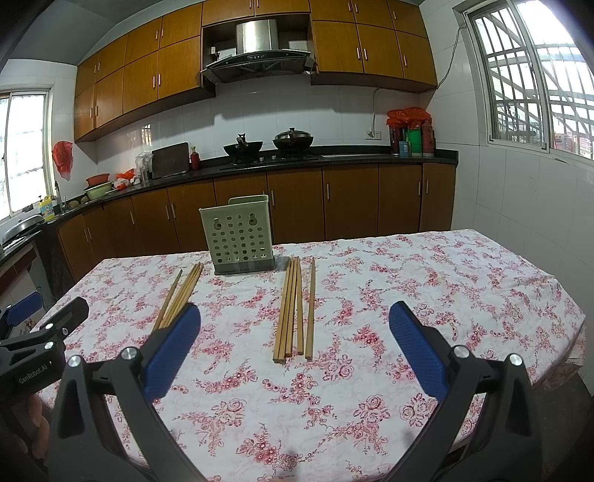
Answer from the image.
Now determine: the surface at x=143, y=223 or the surface at x=212, y=400, which is farther from the camera?
The surface at x=143, y=223
Now determine: the surface at x=131, y=106 or the surface at x=482, y=246, which is farther from the camera?
The surface at x=131, y=106
Now determine: the surface at x=179, y=308 or the surface at x=228, y=194, which is farther from the camera?
The surface at x=228, y=194
